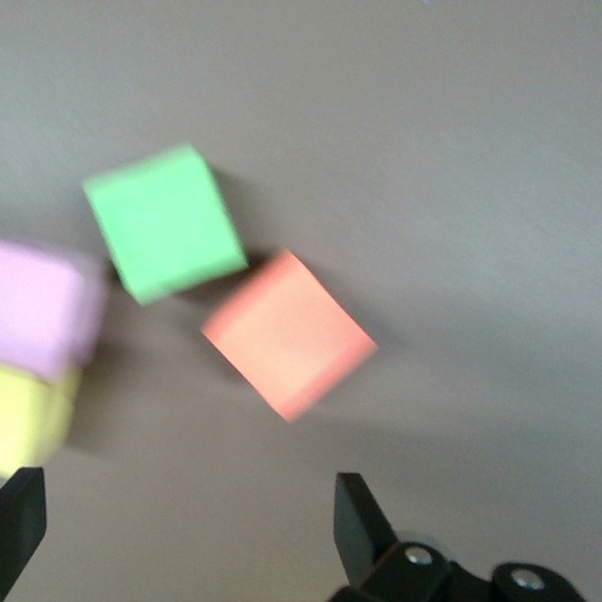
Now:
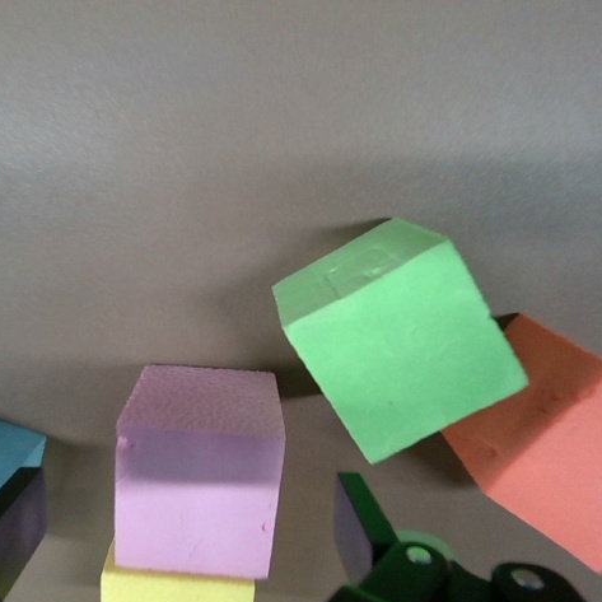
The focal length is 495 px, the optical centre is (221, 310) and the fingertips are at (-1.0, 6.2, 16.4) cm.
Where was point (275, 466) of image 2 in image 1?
[65, 283]
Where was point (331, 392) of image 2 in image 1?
[117, 244]
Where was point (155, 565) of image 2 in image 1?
out of view
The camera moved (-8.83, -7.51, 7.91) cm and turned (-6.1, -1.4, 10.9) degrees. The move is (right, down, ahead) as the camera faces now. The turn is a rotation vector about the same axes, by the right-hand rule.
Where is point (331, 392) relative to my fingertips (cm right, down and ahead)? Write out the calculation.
In image 1: (117, 244)
Lens distortion: small
With the camera's turn undone = (117, 244) rotated by (6.1, 1.4, -10.9) degrees = (112, 210)
Disparity in x = 112 - 331 = -219 px
Pixels from centre = 112 - 221 = -109 px
Depth = (focal length * move right - pixels from centre * move ahead) / disparity = (495 * (-8.83) - (-109) * 7.91) / (-219) = (-4370.85 - (-862.19)) / (-219) = -3508.66 / (-219) = 16.0 cm
Right of the camera = (x - centre x) * depth / focal length = (331 - 221) * 16.0 / 495 = 3.6 cm
Down from the camera = (y - centre y) * depth / focal length = (392 - 310) * 16.0 / 495 = 2.7 cm
Offset = (right, down, depth) - fingertips = (3.6, 2.7, 16.0) - (-1.0, 6.2, 16.4) = (4.6, -3.5, -0.4) cm
Between the fingers? no
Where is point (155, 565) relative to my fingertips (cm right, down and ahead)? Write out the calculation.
In image 1: out of view, so can't triangulate
Depth by eye ~ 18.7 cm
Right of the camera = (x - centre x) * depth / focal length = (155 - 221) * 18.7 / 495 = -2.5 cm
Down from the camera = (y - centre y) * depth / focal length = (565 - 310) * 18.7 / 495 = 9.6 cm
Offset = (right, down, depth) - fingertips = (-2.5, 9.6, 18.7) - (-1.0, 6.2, 16.4) = (-1.5, 3.4, 2.3) cm
Between the fingers? no
